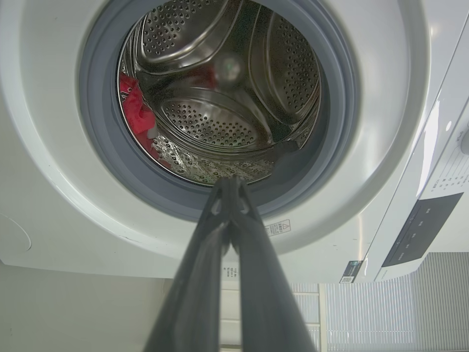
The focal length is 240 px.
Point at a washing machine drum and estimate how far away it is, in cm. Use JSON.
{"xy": [217, 94], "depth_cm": 68.3}
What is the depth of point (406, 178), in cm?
31.6
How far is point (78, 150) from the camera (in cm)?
33.3
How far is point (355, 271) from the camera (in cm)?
41.8
